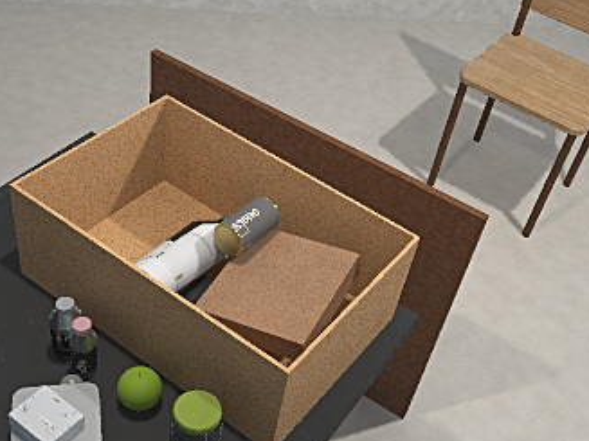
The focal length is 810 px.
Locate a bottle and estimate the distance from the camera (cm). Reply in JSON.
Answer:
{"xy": [83, 348], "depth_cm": 131.5}

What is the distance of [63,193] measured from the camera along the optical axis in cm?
150.7

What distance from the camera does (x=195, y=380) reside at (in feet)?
4.393

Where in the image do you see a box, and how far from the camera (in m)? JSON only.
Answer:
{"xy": [281, 292], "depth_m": 1.389}

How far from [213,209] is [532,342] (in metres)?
1.190

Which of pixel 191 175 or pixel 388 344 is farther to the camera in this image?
pixel 191 175

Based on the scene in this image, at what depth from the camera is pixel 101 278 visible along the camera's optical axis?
135.3 cm

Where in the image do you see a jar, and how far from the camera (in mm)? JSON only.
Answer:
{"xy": [195, 436], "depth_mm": 1164}

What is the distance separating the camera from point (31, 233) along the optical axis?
55.98 inches

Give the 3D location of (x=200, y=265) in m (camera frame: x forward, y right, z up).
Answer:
(1.428, -0.167, -0.080)

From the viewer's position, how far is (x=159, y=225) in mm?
1671

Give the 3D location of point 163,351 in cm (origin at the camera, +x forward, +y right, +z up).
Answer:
(135.5, -22.3, -22.3)

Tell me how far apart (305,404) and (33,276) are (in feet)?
1.880

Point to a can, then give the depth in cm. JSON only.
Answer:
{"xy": [245, 225], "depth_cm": 142.5}

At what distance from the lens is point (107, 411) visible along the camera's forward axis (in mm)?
1329

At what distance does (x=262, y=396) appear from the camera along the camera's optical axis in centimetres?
124.1

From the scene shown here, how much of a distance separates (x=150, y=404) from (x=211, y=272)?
353mm

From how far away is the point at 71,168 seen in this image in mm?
1489

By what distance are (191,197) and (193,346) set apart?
0.533 m
